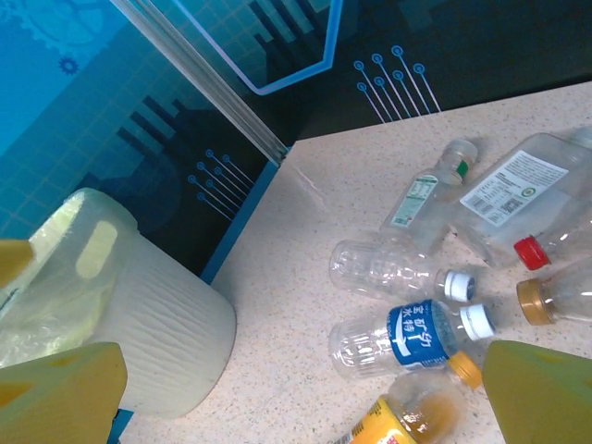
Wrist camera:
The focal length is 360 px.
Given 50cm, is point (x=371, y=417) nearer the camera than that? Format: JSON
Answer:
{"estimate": true}
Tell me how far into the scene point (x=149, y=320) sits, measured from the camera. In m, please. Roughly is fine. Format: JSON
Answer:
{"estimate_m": 0.47}
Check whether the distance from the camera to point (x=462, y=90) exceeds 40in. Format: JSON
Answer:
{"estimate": false}
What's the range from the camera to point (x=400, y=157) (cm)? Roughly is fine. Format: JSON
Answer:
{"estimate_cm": 59}
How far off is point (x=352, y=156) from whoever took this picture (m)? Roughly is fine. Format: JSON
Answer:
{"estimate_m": 0.68}
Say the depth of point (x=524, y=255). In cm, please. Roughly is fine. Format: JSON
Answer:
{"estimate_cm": 33}
